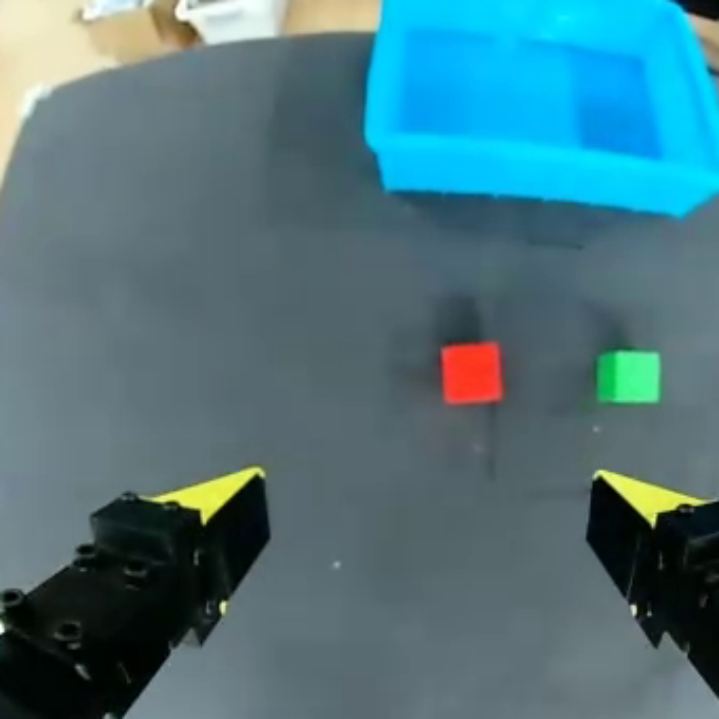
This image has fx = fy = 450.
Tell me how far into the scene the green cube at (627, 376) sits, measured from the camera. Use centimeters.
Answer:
It's roughly 24.5cm from the lens.
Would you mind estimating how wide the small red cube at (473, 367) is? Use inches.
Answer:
The small red cube at (473, 367): about 1.2in.
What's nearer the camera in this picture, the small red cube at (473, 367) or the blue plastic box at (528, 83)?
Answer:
The small red cube is closer to the camera.
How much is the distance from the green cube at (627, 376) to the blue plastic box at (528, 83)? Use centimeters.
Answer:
~22.7cm
